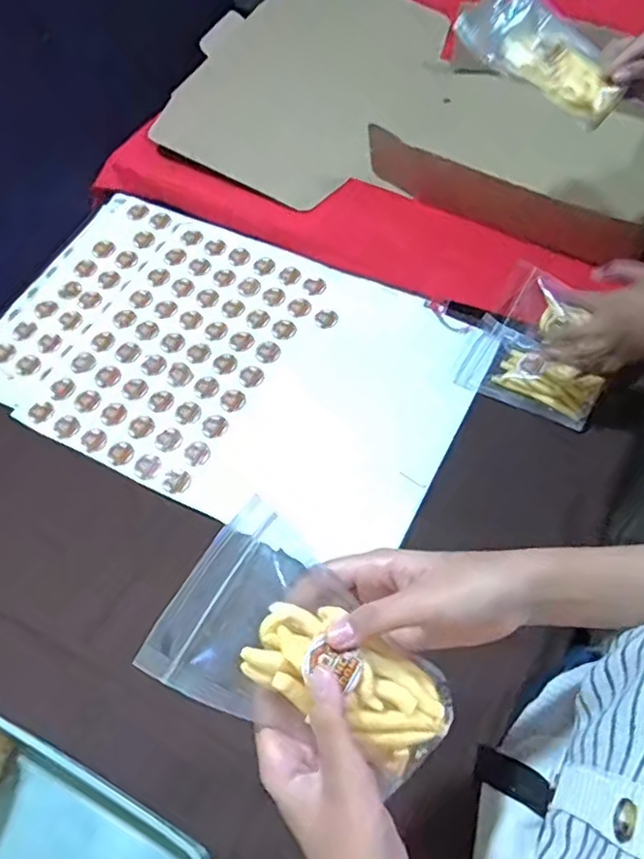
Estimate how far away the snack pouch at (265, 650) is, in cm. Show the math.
Edge pixels: (189, 574), (436, 748)
Actual size ≈ 16.2 cm
Size in pixels = √((436 − 189)² + (748 − 574)²) = 302 px
Focal length ≈ 630 px
Depth = focal length × actual size / size in pixels = 630 × 16.2 / 302 = 33.8 cm
